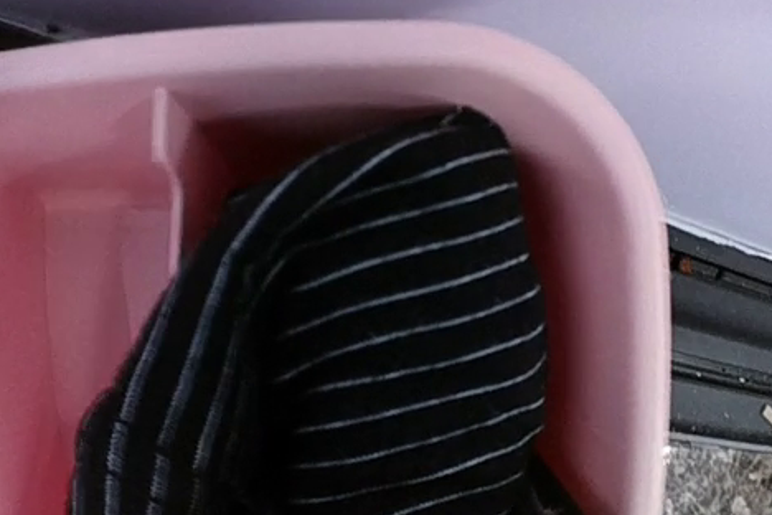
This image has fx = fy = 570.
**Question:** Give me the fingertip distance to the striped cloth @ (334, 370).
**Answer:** 41 millimeters.

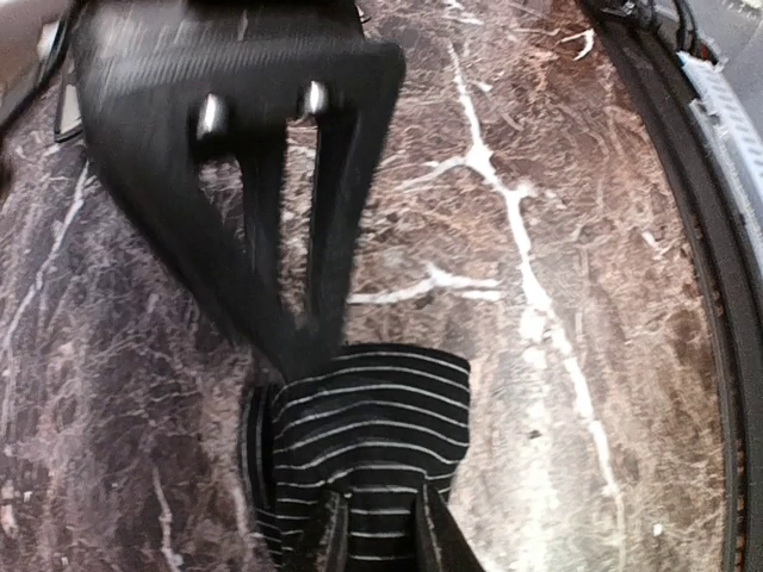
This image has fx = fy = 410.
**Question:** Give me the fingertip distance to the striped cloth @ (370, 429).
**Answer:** 20 millimeters.

